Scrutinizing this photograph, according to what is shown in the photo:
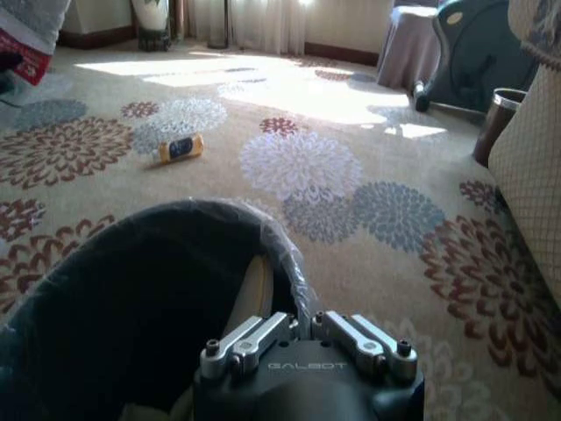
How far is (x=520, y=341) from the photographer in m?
0.74

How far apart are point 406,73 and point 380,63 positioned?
1.092 ft

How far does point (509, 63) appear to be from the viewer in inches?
71.52

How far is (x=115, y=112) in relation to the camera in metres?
1.59

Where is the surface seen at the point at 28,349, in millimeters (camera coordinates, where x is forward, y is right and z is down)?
(186, -167, 65)

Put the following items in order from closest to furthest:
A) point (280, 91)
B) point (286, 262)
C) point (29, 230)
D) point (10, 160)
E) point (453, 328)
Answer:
point (286, 262), point (453, 328), point (29, 230), point (10, 160), point (280, 91)

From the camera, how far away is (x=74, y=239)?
0.89 meters

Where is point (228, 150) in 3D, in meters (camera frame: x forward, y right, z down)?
(1.369, -0.270, -0.235)

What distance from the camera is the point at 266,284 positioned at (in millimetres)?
188

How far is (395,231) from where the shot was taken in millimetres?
1026

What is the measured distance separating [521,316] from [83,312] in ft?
3.31

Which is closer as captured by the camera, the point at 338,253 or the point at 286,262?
the point at 286,262

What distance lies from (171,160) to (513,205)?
133.9 cm

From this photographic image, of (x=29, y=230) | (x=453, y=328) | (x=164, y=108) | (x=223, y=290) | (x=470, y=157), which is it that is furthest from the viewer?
(x=164, y=108)

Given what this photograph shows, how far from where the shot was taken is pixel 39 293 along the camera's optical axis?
0.656ft

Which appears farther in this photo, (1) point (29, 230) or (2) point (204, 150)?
(2) point (204, 150)

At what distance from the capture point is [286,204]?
42.97 inches

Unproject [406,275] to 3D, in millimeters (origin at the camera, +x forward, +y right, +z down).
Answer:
(877, 370, 136)

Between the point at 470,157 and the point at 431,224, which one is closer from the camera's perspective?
the point at 431,224

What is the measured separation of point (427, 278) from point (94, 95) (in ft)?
6.44

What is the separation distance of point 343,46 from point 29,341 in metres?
3.09

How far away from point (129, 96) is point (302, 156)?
3.893 ft

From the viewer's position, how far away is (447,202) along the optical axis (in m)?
1.18
